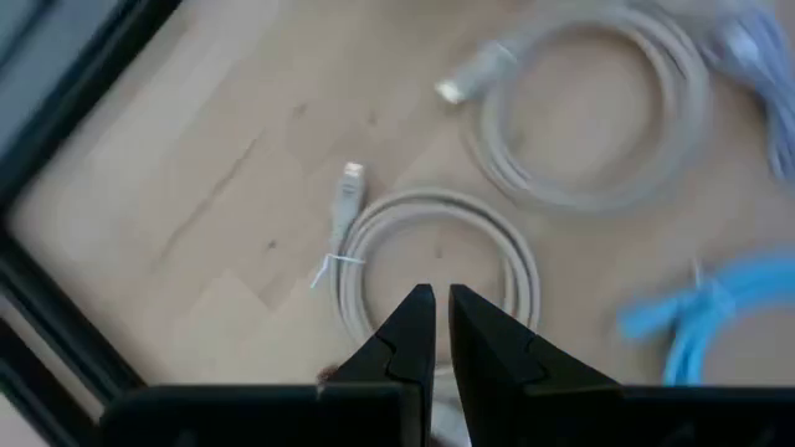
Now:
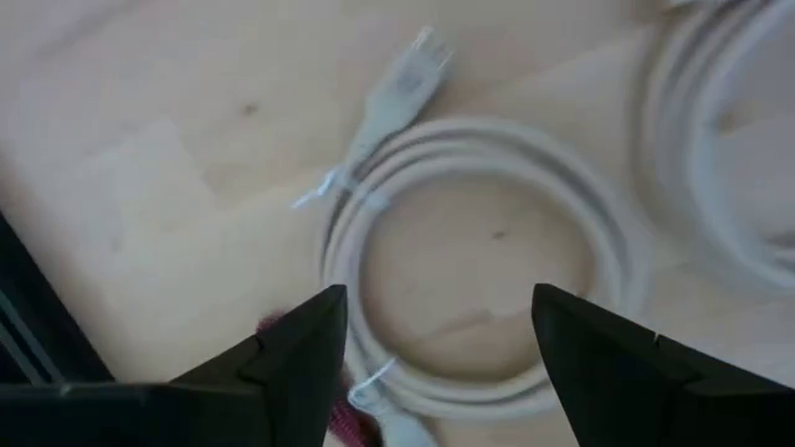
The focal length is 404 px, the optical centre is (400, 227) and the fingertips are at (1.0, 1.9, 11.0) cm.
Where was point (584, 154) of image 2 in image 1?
[461, 189]
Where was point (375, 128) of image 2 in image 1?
[341, 222]
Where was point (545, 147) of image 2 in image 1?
[440, 193]
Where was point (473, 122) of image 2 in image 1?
[394, 195]
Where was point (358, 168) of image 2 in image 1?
[340, 248]
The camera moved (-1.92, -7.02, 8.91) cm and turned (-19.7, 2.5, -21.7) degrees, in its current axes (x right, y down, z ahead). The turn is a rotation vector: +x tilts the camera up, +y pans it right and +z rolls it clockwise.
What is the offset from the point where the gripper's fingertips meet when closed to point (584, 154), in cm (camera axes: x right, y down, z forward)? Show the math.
Same point in image 1: (461, 189)
Lens distortion: small
With the camera's turn undone = (461, 189) rotated by (19.7, -2.5, 21.7) degrees = (486, 68)
Disparity in x = 486 - 584 = -98 px
Pixels from centre = 486 - 400 = 86 px
Depth = (focal length · move right - pixels from centre · move ahead) / disparity = (404 · (-1.92) - 86 · 8.91) / (-98) = (-775.68 - 766.26) / (-98) = -1541.94 / (-98) = 15.7 cm
Right of the camera = (x - centre x) · depth / focal length = (584 - 400) · 15.7 / 404 = 7.2 cm
Down from the camera = (y - centre y) · depth / focal length = (154 - 227) · 15.7 / 404 = -2.8 cm
From the fingertips = (right, down, depth) - fingertips = (7.2, -2.8, 15.7) - (1.0, 1.9, 11.0) = (6.2, -4.7, 4.7) cm
Between the fingers? no
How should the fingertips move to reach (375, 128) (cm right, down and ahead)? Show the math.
Same point in image 1: (341, 222)
Lens distortion: small
With the camera's turn undone = (341, 222) rotated by (19.7, -2.5, 21.7) degrees = (352, 52)
Disparity in y = 52 - 128 = -76 px
Pixels from centre = 52 - 227 = -175 px
Depth = (focal length · move down - pixels from centre · move ahead) / disparity = (404 · (-7.02) - (-175) · 8.91) / (-76) = (-2836.08 - (-1559.25)) / (-76) = -1276.83 / (-76) = 16.8 cm
Right of the camera = (x - centre x) · depth / focal length = (375 - 400) · 16.8 / 404 = -1.0 cm
Down from the camera = (y - centre y) · depth / focal length = (128 - 227) · 16.8 / 404 = -4.1 cm
From the fingertips = (right, down, depth) - fingertips = (-1.0, -4.1, 16.8) - (1.0, 1.9, 11.0) = (-2.0, -6.0, 5.8) cm
Between the fingers? no
